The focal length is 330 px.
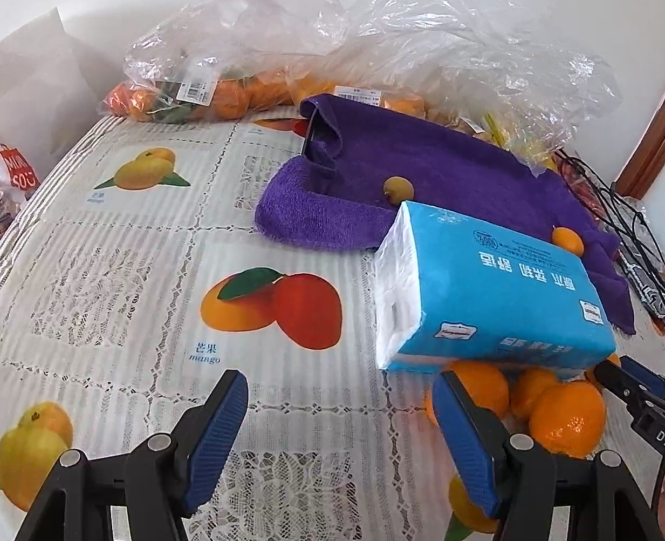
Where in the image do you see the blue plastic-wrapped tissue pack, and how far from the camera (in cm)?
(497, 293), 15.0 cm

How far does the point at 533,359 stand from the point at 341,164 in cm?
23.1

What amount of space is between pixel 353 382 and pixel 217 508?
0.095 m

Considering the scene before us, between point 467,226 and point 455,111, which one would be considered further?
point 455,111

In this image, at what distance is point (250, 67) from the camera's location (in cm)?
27.2

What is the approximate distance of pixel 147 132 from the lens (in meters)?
0.291

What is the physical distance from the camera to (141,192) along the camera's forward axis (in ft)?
0.756

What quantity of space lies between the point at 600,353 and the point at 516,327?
0.086 m

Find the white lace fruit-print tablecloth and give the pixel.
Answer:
[130,293]

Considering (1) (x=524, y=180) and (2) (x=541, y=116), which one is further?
(1) (x=524, y=180)

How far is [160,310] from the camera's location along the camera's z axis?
0.557 feet

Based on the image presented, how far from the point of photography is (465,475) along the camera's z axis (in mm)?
74

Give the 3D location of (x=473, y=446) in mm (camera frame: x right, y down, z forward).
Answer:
(38, 46, 73)

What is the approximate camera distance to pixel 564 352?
0.507 feet

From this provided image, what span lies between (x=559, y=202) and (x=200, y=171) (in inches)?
15.90

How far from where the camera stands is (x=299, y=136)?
0.333 meters

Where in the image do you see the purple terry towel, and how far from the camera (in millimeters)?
[454,175], 342 millimeters

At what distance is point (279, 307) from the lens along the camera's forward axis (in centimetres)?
18.9

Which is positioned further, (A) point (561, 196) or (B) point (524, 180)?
(B) point (524, 180)

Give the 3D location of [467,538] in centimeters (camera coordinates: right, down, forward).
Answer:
(6.6, 13.1, 11.3)
